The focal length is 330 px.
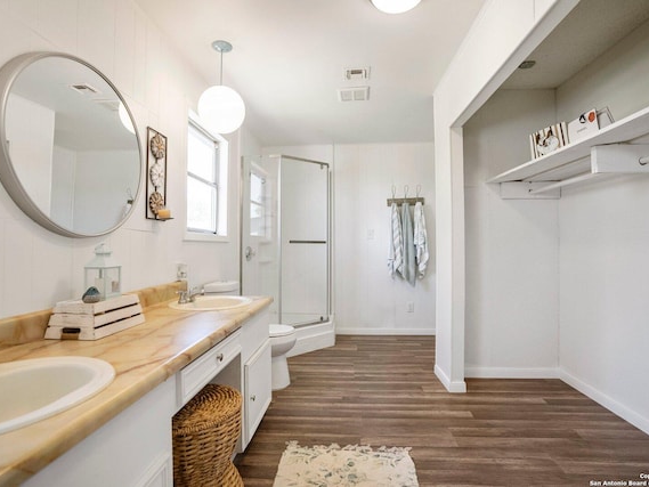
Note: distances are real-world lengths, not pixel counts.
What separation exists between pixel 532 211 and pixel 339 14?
2.11m

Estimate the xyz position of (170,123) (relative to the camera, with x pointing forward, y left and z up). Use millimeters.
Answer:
(2033, 959, 745)

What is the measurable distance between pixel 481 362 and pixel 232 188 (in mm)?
2644

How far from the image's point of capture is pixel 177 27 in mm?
1912

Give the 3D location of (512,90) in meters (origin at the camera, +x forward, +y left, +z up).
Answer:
(2.74, -1.56, 1.27)

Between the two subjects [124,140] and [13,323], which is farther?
[124,140]

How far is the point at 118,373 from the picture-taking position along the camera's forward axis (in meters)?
0.84

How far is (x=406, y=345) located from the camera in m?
3.67

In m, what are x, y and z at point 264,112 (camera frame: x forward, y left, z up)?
(3.17, 0.59, 1.27)

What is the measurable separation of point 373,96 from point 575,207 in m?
1.81

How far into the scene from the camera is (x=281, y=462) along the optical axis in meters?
1.65

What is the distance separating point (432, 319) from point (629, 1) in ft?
10.7

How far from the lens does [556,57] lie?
2251mm

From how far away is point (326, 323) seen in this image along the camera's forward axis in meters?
3.72

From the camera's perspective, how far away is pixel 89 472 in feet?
2.18

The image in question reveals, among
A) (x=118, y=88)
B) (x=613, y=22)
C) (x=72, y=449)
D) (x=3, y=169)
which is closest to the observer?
(x=72, y=449)

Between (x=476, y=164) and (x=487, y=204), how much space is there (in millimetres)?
350

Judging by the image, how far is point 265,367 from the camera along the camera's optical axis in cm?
201

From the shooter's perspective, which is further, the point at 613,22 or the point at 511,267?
the point at 511,267

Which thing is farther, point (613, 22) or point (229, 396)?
point (613, 22)

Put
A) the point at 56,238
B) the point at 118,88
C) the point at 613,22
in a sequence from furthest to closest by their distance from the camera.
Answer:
the point at 613,22 > the point at 118,88 > the point at 56,238

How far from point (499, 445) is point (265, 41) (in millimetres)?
2736

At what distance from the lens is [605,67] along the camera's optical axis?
86.5 inches
